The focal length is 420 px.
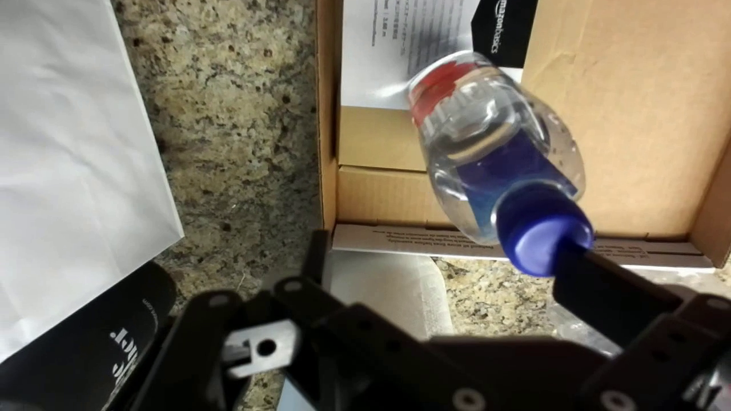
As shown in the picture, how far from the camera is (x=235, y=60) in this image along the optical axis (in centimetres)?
32.3

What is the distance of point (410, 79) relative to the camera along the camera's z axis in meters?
0.296

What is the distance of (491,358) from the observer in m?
0.091

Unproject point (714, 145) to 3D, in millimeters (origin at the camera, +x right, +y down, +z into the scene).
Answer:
(277, -48, 335)

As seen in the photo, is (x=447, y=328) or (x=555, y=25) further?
(x=447, y=328)

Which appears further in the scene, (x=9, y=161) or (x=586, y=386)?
(x=9, y=161)

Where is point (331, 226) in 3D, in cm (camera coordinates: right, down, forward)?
(-3.1, 1.7, 35.7)

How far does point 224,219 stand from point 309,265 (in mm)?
278

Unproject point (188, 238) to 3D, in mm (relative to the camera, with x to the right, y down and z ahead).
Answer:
(-169, 31, 395)

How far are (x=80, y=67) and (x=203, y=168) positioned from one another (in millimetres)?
134

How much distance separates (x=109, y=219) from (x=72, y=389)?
138mm

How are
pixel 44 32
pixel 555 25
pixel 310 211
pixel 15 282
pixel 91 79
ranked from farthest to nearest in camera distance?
pixel 310 211 > pixel 555 25 > pixel 91 79 > pixel 44 32 > pixel 15 282

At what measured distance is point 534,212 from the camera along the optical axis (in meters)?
0.148

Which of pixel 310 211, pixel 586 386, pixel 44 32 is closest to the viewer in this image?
pixel 586 386

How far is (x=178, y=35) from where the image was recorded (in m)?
0.317

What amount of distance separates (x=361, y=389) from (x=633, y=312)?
6.5 cm

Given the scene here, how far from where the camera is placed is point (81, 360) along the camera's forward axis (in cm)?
30.0

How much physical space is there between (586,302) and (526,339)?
2.12 inches

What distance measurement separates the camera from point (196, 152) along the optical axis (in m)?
0.357

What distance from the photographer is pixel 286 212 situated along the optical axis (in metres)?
0.379

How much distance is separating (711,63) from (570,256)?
0.272 metres

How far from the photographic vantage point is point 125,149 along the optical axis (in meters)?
0.265

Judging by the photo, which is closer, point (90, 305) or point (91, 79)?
point (91, 79)
